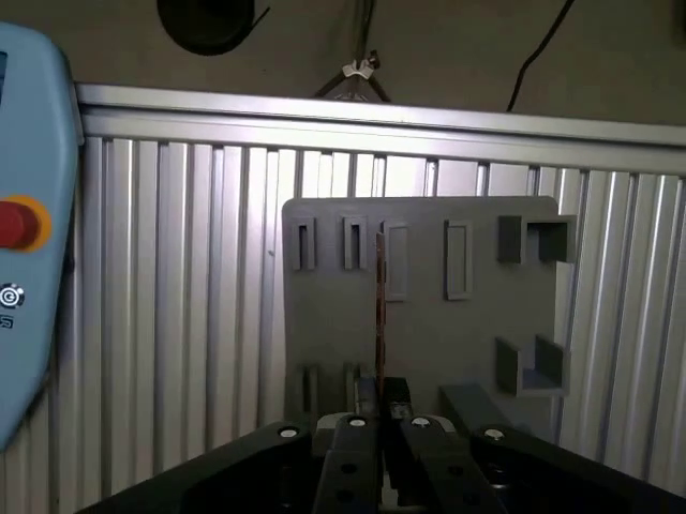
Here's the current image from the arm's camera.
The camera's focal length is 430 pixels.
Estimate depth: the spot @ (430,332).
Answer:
The camera is 32.0 cm from the spot @ (430,332).
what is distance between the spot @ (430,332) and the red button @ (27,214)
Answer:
I get 28.2 cm.
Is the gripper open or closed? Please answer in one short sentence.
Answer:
The gripper appears to be closed.
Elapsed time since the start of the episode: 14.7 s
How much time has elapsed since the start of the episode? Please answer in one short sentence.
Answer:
The elapsed time is 14.7 s.
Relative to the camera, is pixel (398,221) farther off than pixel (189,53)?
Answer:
No.
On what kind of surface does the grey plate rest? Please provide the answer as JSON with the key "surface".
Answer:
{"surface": "ridged silver metal tabletop"}
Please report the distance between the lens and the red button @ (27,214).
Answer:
About 26.2 cm.
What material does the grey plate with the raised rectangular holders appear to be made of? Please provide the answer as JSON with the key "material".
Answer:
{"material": "plastic"}
